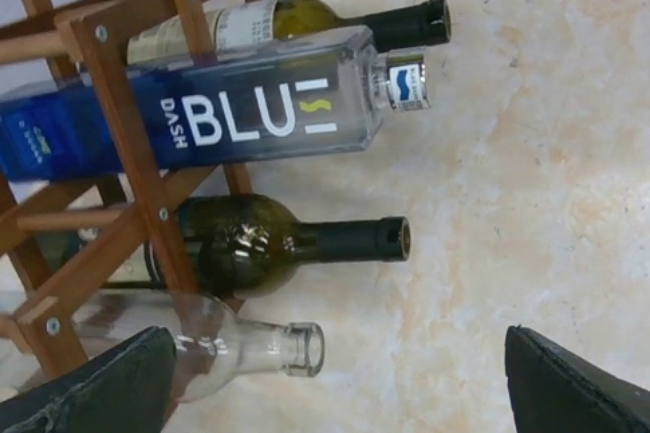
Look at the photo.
State the lateral offset of the dark green bottle located at (268, 239) with respect to the gripper tips. 4.6 cm left
Is the blue square bottle located at (216, 115) rightward of where the gripper currently is? Yes or no? No
Along the approach axis only, how far from the fingertips to the dark green bottle located at (268, 239)? Approx. 18.5 cm
